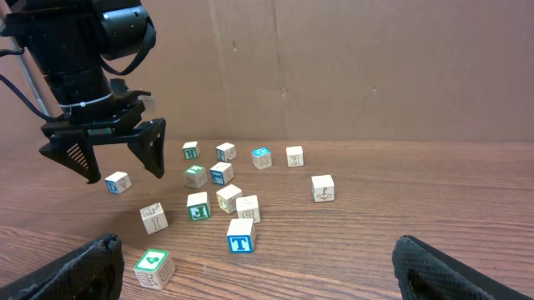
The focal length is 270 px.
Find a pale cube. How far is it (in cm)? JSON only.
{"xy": [118, 180], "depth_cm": 51.2}
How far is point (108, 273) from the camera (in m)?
0.086
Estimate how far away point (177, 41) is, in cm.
62.9
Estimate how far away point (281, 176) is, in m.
0.497
